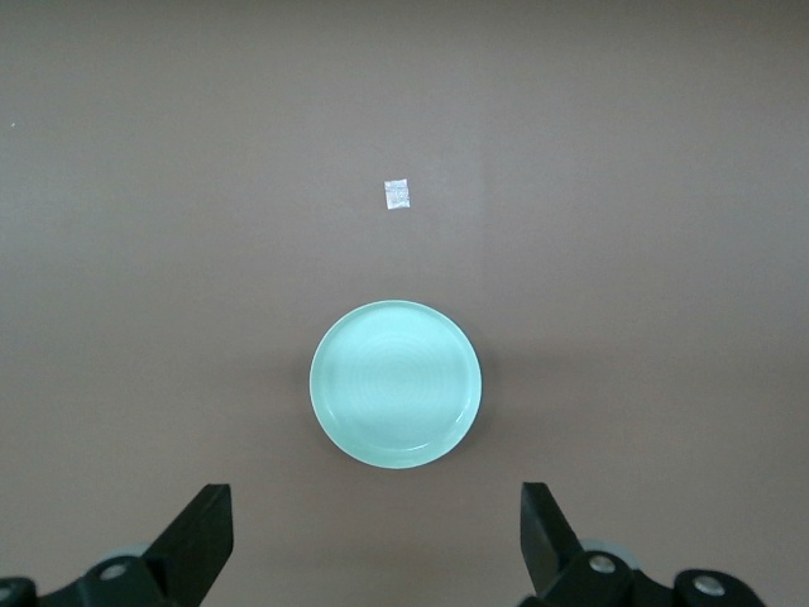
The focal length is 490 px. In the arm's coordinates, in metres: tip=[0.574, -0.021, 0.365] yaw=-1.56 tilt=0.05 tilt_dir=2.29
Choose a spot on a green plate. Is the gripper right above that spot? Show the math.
Green plate: pixel (395, 383)
Spot straight below the gripper: (413, 324)
Offset right in the picture ~ -0.021 m
Offset up in the picture ~ -0.066 m
Picture right, in the arm's axes = (cos(yaw), sin(yaw)) = (cos(-1.56), sin(-1.56)) = (0.011, -1.000)
Picture up, in the arm's axes = (-sin(yaw), cos(yaw)) = (1.000, 0.011)
Move = offset right * picture right + offset up * picture up = -0.021 * (0.011, -1.000) + (-0.066) * (1.000, 0.011) = (-0.066, 0.020) m
New position = tip + move = (0.574, -0.021) + (-0.066, 0.020) = (0.508, -0.001) m
Length of the move = sqrt((-0.066)**2 + 0.020**2) = 0.069 m
Lined up (within 0.02 m)? 0.069 >= 0.02, so no
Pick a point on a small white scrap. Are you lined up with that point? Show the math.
Small white scrap: pixel (398, 194)
Spot straight below the gripper: (413, 324)
Offset right in the picture ~ -0.013 m
Offset up in the picture ~ 0.138 m
Picture right, in the arm's axes = (cos(yaw), sin(yaw)) = (cos(-1.56), sin(-1.56)) = (0.011, -1.000)
Picture up, in the arm's axes = (-sin(yaw), cos(yaw)) = (1.000, 0.011)
Move = offset right * picture right + offset up * picture up = -0.013 * (0.011, -1.000) + 0.138 * (1.000, 0.011) = (0.138, 0.015) m
New position = tip + move = (0.574, -0.021) + (0.138, 0.015) = (0.712, -0.006) m
Length of the move = sqrt(0.138**2 + 0.015**2) = 0.139 m
Lined up (within 0.02 m)? 0.139 >= 0.02, so no
